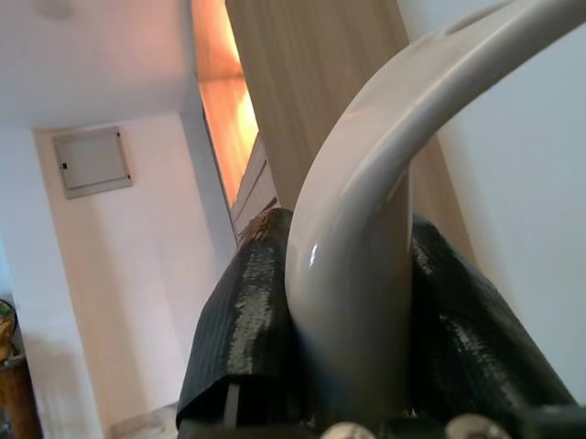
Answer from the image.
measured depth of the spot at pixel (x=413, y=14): 34 inches.
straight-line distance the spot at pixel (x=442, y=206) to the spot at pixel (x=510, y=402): 34 inches.
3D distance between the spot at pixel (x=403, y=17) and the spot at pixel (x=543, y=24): 38 inches.
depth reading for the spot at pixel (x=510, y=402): 3 inches.
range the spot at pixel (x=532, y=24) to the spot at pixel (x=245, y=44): 34 inches.
